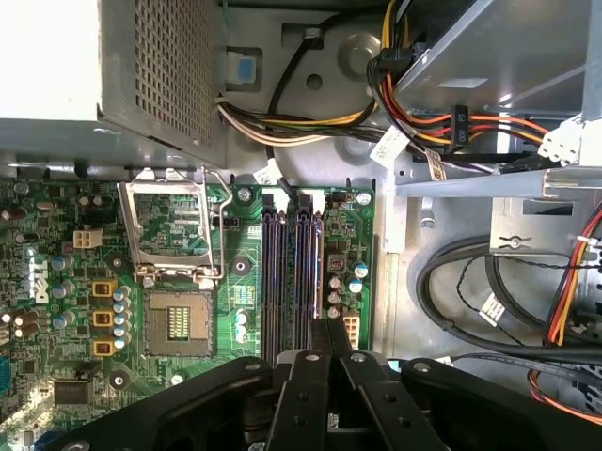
The ram at (317, 272) — depth? 0.216 metres
Please tell me the depth of point (161, 149) as seen from the camera. 0.132 metres
What's farther from the viewpoint: the open CPU socket at (174, 243) or point (387, 407)? the open CPU socket at (174, 243)
Find the distance between the open CPU socket at (174, 243) and the ram at (317, 272). 0.088 metres
Is point (425, 170) or point (173, 72) the nearer one? point (173, 72)
Where along the depth axis is point (230, 227), counting from the camera? 0.221 metres
